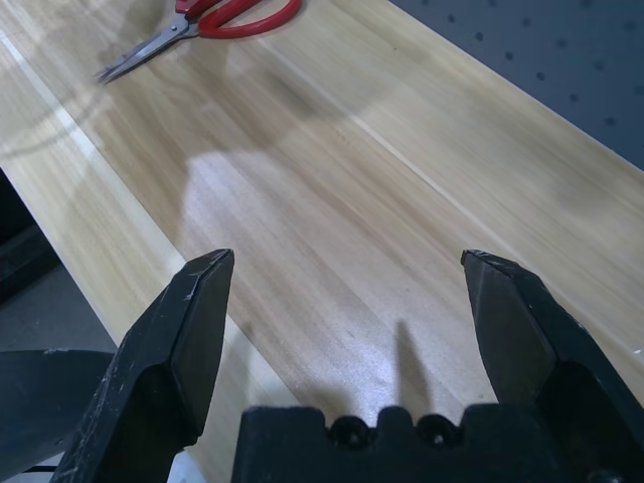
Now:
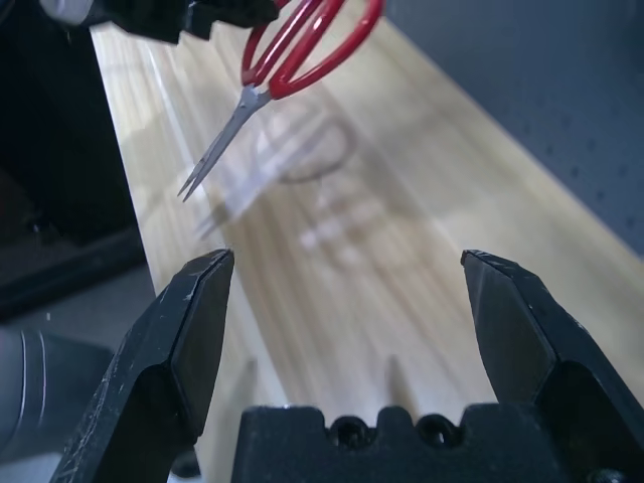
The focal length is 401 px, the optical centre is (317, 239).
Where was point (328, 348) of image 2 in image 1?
[276, 273]
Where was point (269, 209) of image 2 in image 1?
[173, 147]
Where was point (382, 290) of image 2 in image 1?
[317, 200]
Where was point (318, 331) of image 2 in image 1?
[261, 259]
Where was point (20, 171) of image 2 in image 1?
out of view
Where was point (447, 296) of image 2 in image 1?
[383, 190]
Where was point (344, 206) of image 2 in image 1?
[256, 125]
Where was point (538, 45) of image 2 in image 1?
out of view
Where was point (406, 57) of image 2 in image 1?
out of view
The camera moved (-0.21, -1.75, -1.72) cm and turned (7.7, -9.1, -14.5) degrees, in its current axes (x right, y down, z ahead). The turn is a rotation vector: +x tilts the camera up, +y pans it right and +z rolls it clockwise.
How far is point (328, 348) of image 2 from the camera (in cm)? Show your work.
Match in image 1: (276, 273)
Lens distortion: small
Without the rotation = (276, 273) rotated by (-7.7, 9.1, 14.5) degrees = (325, 324)
Shift in y = 324 − 348 = -24 px
Pixels from centre = 324 − 239 = 85 px
Depth = (focal length × move down − pixels from centre × move ahead) / shift = (401 × (-1.75) − 85 × (-1.72)) / (-24) = (-701.75 − (-146.2)) / (-24) = -555.55 / (-24) = 23.1 cm
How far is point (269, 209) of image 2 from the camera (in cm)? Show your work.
Match in image 1: (173, 147)
Lens distortion: small
Without the rotation = (173, 147) rotated by (-7.7, 9.1, 14.5) degrees = (263, 181)
Shift in y = 181 − 209 = -28 px
Pixels from centre = 181 − 239 = -58 px
Depth = (focal length × move down − pixels from centre × move ahead) / shift = (401 × (-1.75) − (-58) × (-1.72)) / (-28) = (-701.75 − 99.76) / (-28) = -801.51 / (-28) = 28.6 cm
